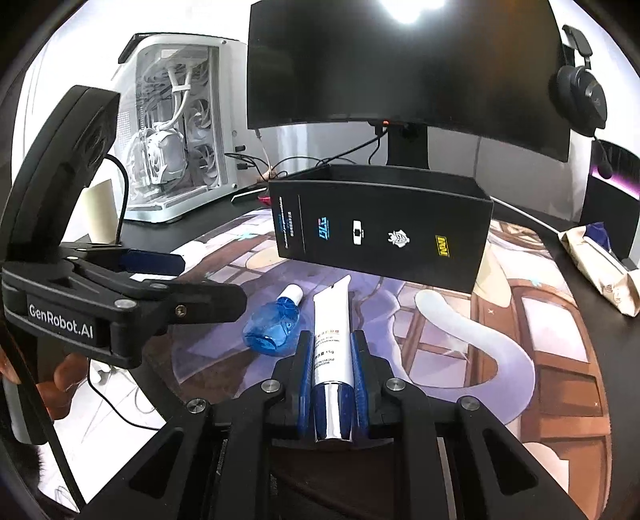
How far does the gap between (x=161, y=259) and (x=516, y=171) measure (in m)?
0.634

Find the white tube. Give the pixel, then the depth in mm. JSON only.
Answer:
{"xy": [330, 320], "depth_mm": 125}

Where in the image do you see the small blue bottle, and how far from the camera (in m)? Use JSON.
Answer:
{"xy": [274, 324], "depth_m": 0.141}

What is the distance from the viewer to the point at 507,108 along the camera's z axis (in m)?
0.219

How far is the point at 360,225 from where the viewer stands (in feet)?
0.583

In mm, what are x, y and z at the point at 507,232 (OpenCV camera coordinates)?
(243, -63, 270)

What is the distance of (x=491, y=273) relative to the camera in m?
0.188

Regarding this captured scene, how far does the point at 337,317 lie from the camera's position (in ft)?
0.416

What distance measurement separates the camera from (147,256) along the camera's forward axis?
0.154 meters

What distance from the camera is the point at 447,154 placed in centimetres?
45.0

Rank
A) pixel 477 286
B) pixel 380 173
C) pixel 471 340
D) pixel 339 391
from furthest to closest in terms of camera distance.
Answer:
pixel 380 173, pixel 477 286, pixel 471 340, pixel 339 391

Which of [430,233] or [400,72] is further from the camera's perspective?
[400,72]

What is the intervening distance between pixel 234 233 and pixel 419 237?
0.230 m

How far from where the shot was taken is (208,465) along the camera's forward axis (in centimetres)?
5.1

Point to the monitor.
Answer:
(400,68)

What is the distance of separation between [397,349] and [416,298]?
0.168 ft

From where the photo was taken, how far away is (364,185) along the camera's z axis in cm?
16.0

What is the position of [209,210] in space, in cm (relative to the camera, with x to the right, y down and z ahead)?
(-23.5, -13.1, 42.2)

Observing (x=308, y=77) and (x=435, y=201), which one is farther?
(x=308, y=77)

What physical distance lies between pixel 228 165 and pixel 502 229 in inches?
21.21
